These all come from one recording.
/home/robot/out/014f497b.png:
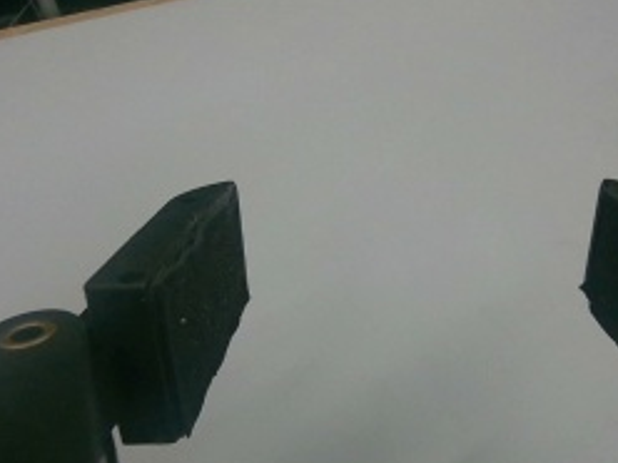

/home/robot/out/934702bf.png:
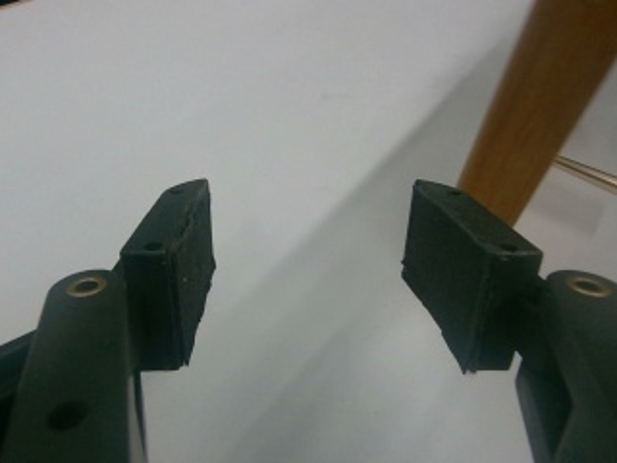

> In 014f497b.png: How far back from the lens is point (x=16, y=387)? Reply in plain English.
6.3cm or so.
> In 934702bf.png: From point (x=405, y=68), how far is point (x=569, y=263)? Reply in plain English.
I'd say 17.9cm.
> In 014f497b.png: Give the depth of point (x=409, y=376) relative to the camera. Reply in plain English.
The camera is 17.0cm from point (x=409, y=376).
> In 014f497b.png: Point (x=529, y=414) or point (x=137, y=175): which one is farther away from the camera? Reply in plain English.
The more distant is point (x=137, y=175).
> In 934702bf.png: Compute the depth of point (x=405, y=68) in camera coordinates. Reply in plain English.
About 30.0cm from the camera.
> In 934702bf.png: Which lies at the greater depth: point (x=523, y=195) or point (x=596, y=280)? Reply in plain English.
That's point (x=523, y=195).
